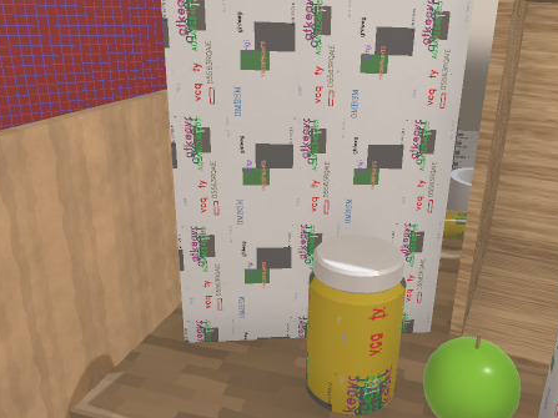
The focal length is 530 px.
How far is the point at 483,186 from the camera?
35.9 cm

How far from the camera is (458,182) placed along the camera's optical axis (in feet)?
2.167

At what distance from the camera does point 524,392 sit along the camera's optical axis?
0.365 metres

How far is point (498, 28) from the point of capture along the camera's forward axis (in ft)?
1.063

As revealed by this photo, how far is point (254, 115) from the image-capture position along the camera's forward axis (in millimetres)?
364

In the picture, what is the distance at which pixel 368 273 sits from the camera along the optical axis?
307mm

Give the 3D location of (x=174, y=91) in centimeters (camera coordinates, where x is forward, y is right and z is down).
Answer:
(35.6, -6.7, -7.6)

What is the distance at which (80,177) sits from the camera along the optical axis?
0.724m

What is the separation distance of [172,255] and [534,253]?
63.1cm

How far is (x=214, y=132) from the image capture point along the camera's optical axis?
367 mm

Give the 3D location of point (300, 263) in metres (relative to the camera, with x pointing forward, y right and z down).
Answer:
(0.406, 0.017, 0.042)

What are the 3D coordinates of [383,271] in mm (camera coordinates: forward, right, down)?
(310, 62, 37)

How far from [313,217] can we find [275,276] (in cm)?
5.6

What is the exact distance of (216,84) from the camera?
1.166 ft
